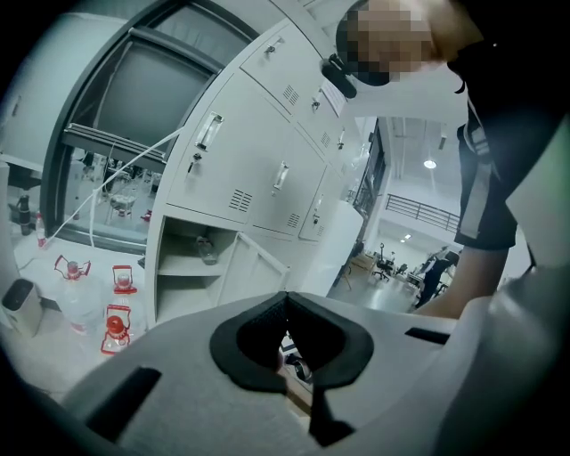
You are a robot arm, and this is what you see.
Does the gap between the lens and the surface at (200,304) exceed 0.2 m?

yes

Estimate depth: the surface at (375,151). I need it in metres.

3.655 m

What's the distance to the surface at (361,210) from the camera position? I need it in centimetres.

249.1 cm

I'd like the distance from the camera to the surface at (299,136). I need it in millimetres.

500 mm

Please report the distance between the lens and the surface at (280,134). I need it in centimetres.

44.1 cm

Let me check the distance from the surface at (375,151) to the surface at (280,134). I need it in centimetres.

492.6 cm

